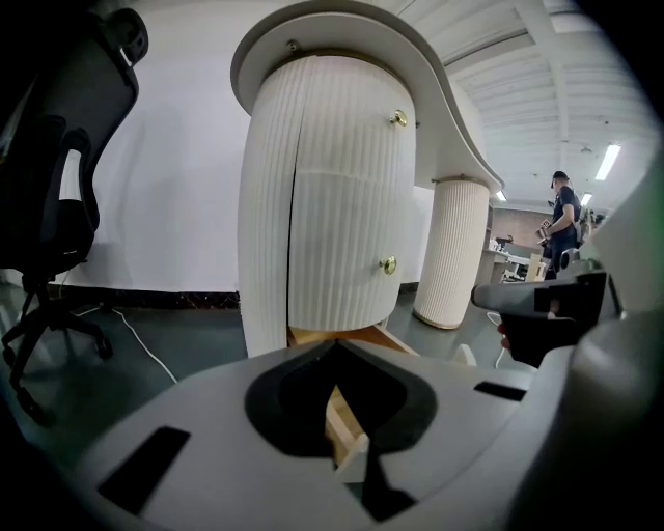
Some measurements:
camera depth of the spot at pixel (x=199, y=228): 51.1 cm
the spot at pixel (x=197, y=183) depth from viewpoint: 46.1 cm
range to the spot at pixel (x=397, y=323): 69.1 cm
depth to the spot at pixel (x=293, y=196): 18.3 cm
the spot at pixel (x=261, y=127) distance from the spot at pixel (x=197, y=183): 54.3 cm
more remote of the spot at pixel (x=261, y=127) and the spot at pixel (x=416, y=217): The spot at pixel (x=416, y=217)
